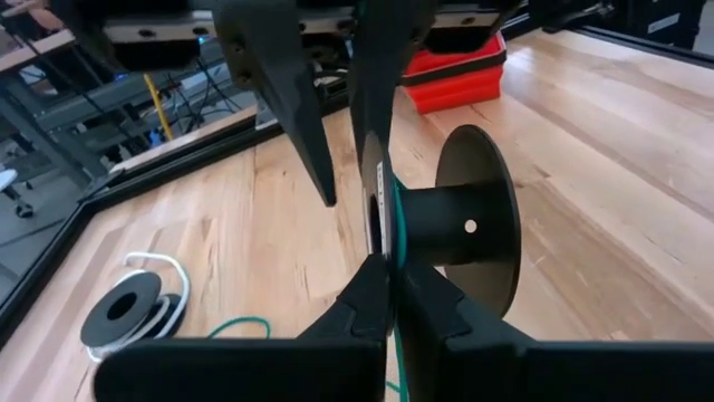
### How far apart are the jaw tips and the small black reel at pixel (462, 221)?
around 27 mm

